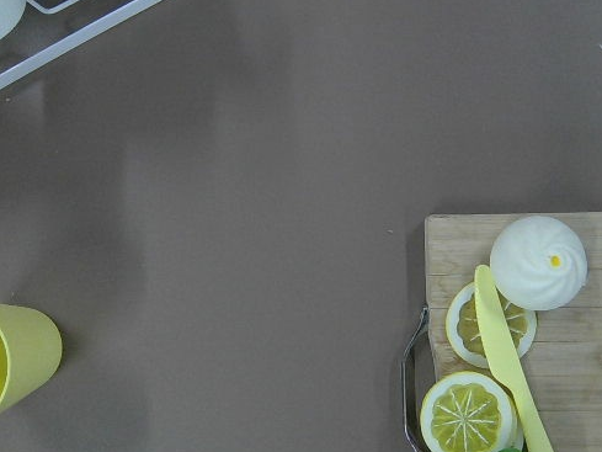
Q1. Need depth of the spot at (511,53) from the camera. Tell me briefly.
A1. The distance between the lens and the spot at (511,53) is 40.1 cm.

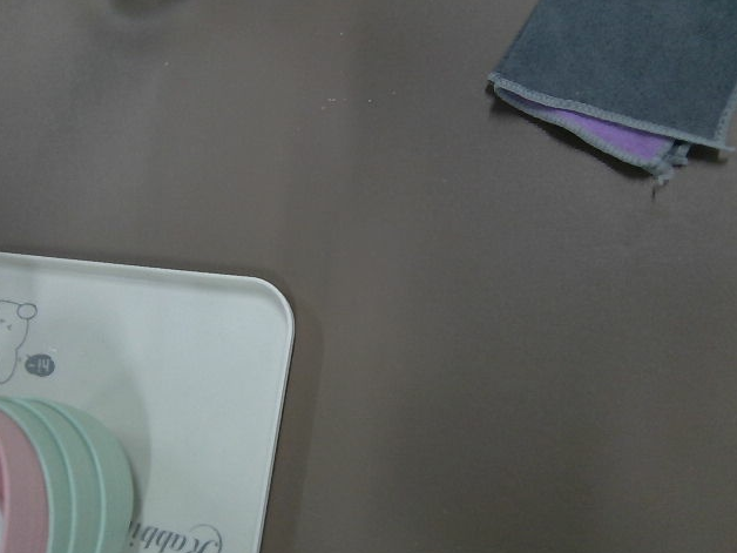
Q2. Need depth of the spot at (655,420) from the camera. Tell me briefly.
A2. The distance between the lens and the spot at (655,420) is 28.4 cm.

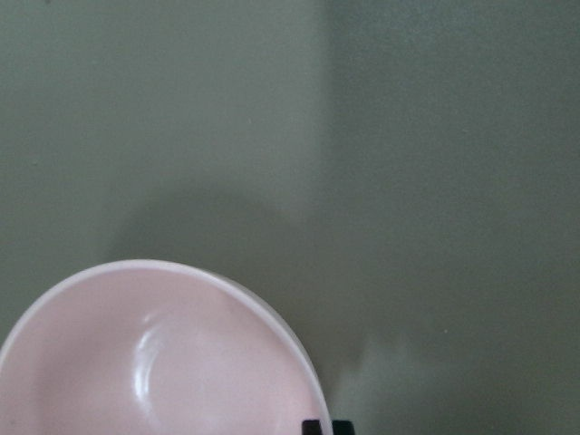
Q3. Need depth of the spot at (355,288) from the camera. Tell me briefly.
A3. The distance between the lens and the spot at (355,288) is 19.2 cm.

